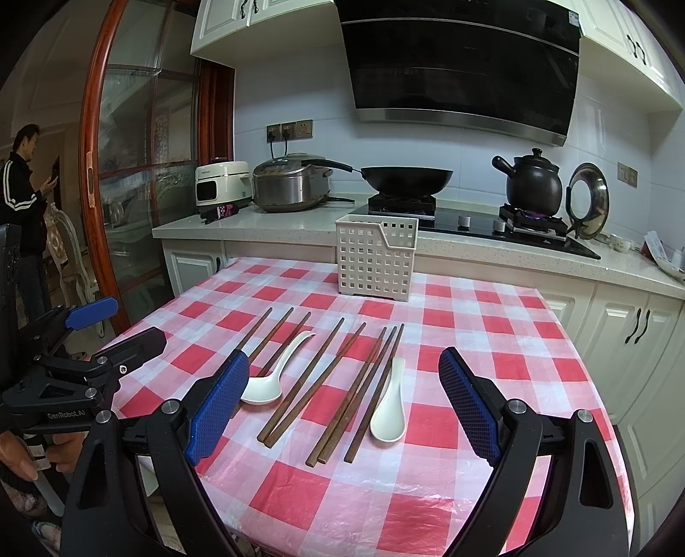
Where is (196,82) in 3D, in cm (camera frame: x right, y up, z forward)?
(-81.3, 110.3, 96.5)

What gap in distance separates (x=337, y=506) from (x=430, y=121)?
1.173 metres

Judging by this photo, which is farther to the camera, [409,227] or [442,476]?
[409,227]

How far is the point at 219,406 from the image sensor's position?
83mm

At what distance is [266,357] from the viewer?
1.158ft

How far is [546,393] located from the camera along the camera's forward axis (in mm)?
252

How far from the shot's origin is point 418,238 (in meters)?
0.574

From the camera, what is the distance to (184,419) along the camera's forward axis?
68mm

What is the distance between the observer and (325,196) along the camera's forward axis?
1.041 metres

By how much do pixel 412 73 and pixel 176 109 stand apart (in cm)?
113.5

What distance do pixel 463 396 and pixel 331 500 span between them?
0.571ft

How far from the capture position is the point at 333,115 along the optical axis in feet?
3.437

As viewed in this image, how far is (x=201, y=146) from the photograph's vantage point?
3.688ft

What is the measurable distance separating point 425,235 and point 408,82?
0.661 metres

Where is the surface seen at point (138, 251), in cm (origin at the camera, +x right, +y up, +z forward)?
(-96.9, 15.1, 95.7)

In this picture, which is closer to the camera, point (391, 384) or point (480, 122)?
point (391, 384)

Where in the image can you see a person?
(22, 193)
